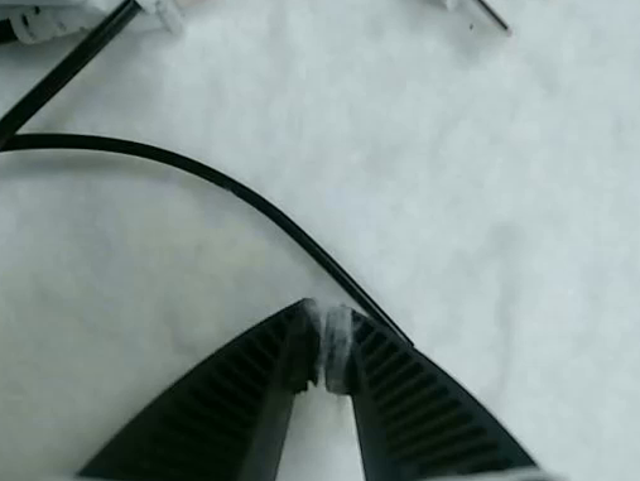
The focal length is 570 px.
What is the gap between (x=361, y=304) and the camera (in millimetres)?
134

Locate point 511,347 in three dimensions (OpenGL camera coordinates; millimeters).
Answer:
(45, -25, -132)

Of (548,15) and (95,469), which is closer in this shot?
(95,469)

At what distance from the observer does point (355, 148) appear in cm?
13.8

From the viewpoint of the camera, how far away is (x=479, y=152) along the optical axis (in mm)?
137

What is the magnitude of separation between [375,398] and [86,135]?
9.0 centimetres

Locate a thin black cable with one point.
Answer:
[195, 171]

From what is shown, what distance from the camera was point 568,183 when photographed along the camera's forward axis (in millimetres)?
135

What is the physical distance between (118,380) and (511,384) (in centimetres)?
9.1

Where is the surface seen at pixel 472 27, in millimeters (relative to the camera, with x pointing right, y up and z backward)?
(38, 53, -140)

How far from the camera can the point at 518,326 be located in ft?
0.433

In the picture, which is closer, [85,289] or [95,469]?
[95,469]

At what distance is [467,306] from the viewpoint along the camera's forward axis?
0.133 meters

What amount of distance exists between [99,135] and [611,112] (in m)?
0.125

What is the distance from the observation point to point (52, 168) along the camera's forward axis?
0.462ft

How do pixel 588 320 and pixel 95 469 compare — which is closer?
pixel 95 469

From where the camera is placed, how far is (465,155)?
13.7cm

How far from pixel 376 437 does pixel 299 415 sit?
0.140 ft
